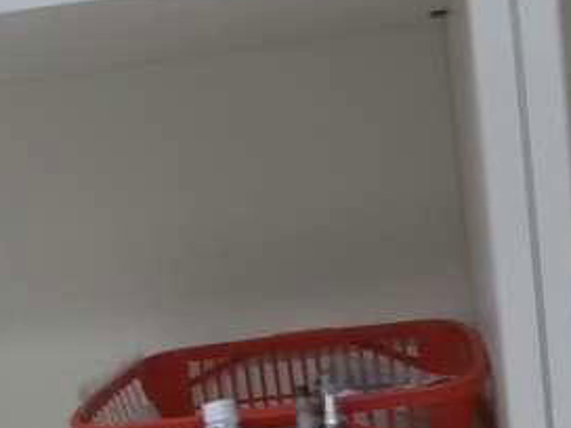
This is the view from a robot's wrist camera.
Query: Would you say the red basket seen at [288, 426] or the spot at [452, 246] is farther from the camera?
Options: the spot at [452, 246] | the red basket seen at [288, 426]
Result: the spot at [452, 246]
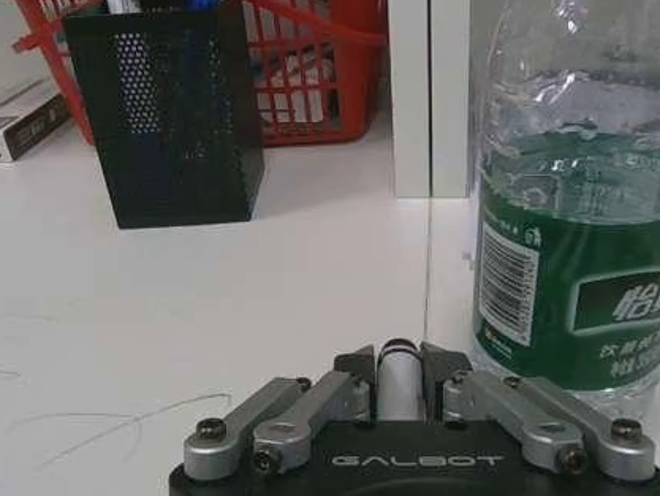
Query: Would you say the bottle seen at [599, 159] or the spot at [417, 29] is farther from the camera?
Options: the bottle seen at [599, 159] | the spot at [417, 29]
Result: the spot at [417, 29]
